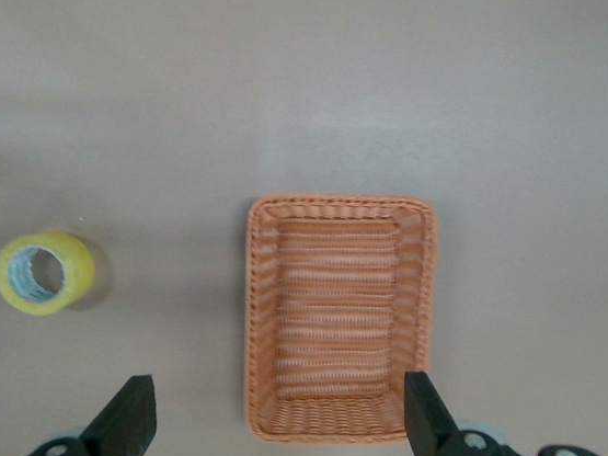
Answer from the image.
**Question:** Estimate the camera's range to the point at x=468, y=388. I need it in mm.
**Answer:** Maybe 638 millimeters.

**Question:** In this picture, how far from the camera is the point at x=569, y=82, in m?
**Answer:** It's roughly 0.591 meters from the lens.

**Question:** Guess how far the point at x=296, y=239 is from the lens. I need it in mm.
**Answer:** Looks like 609 millimeters.

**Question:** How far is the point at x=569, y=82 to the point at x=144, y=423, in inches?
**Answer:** approx 26.7 inches

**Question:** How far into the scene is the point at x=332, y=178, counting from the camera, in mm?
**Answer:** 604 millimeters from the camera.

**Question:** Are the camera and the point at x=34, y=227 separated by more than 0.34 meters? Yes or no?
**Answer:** Yes.

